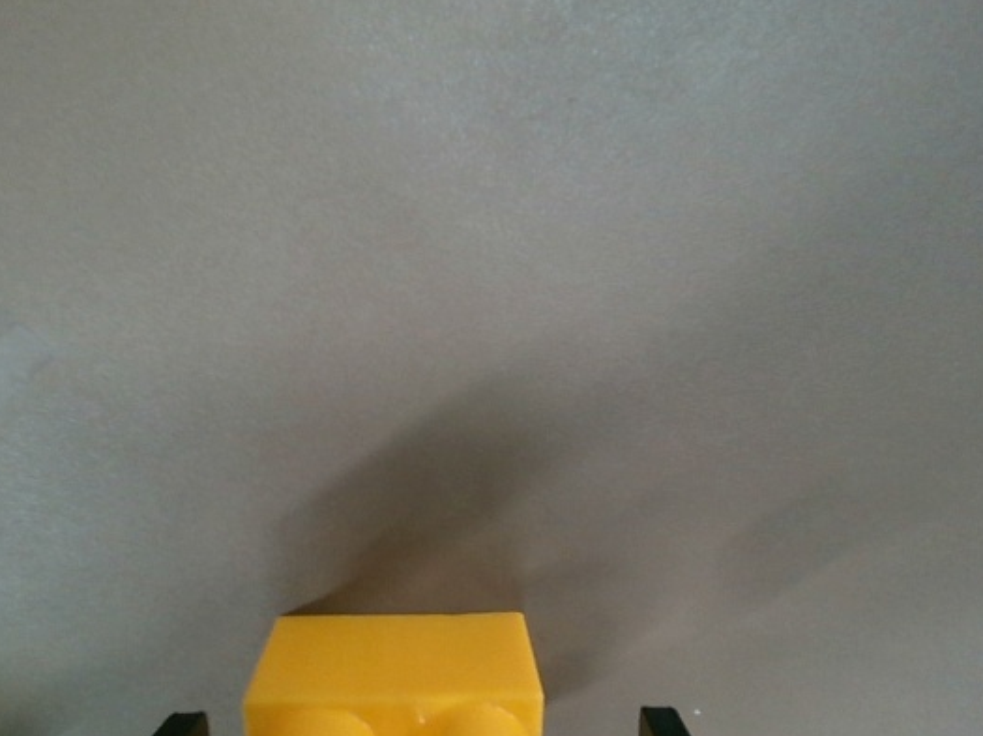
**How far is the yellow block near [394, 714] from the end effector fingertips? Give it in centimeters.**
1.5 cm.

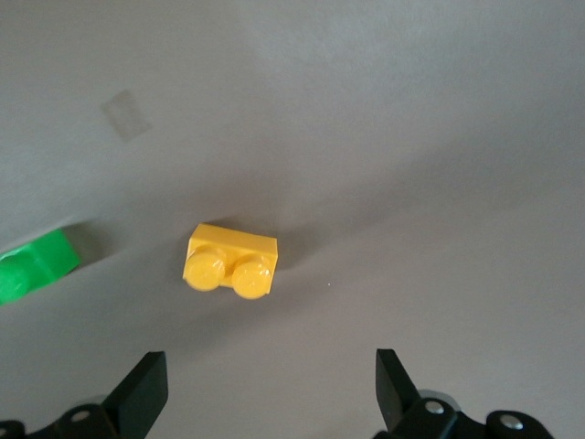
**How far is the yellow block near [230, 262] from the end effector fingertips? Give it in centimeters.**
10.2 cm.

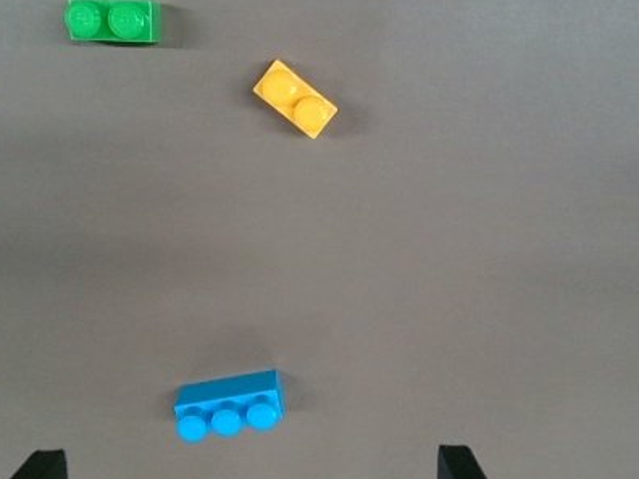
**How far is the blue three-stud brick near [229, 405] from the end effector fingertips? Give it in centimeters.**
40.3 cm.

